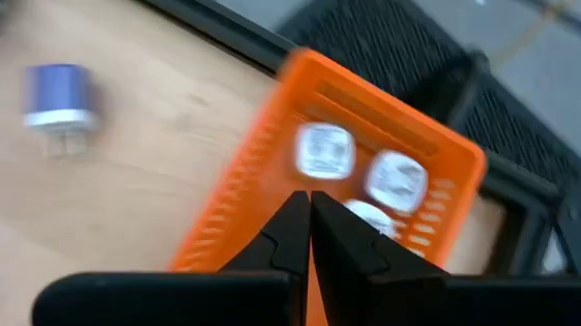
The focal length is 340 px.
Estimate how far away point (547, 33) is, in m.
1.148
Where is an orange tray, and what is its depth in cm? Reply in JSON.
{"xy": [323, 94], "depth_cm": 19.7}
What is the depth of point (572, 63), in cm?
113.1
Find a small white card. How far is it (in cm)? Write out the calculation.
Pixel: (326, 144)
Opposite edges: (296, 151), (353, 151)
Size in pixels = 353 - 296 = 57 px
Actual size ≈ 3.3 cm
Depth = focal length · actual size / size in pixels = 340 · 3.3 / 57 = 19.7 cm
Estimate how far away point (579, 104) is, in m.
1.100
